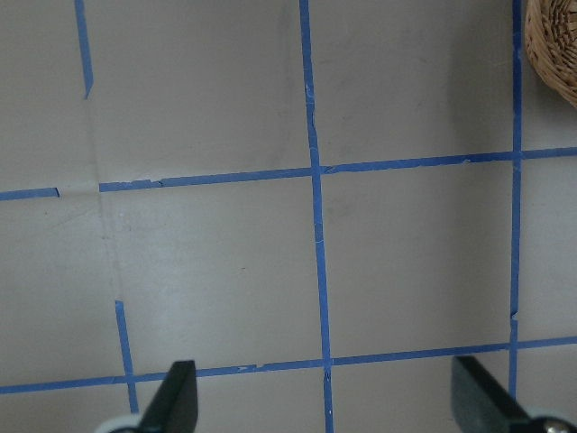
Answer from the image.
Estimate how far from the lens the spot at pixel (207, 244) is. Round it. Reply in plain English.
It's 19 inches away.
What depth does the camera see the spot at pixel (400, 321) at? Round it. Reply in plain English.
20 inches or so.
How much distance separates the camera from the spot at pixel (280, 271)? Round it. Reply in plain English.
20 inches, roughly.
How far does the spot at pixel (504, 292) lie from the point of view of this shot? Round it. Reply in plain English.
20 inches.
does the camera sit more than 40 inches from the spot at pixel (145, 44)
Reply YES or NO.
NO.
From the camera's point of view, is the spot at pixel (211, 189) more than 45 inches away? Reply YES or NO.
NO.
